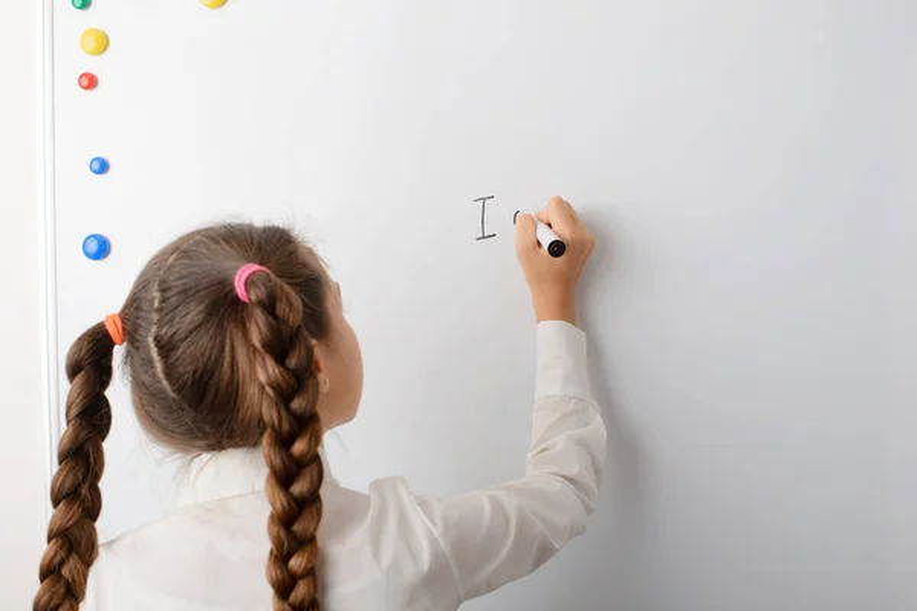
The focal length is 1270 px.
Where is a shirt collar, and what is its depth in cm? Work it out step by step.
Position in the image: (228, 475)
Opposite edges: (176, 483), (327, 462)
Apparent span = √((327 - 176)² + (483 - 462)²) = 152 px
True span ≈ 12.0 cm
Distance from the camera = focal length · true span / apparent span = 1270 · 12.0 / 152 = 100.3 cm
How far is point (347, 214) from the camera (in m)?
1.221
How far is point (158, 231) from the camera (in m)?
1.260
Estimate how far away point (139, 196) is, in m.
1.259
